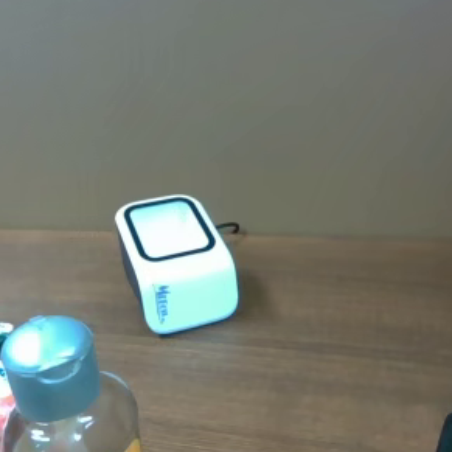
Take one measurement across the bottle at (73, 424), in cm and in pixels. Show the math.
Physical span ≈ 4.8 cm
Endpoints: (6, 424), (137, 424)
Span in pixels = 137 − 6 = 131 px
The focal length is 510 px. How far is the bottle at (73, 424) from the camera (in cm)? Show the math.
Depth = focal length × physical span / span in pixels = 510 × 4.8 / 131 = 18.7 cm
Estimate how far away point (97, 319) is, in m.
0.486
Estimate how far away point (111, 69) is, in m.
0.588
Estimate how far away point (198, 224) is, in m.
0.488
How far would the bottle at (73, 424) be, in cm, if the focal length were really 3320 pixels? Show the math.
Depth = focal length × physical span / span in pixels = 3320 × 4.8 / 131 = 121.6 cm
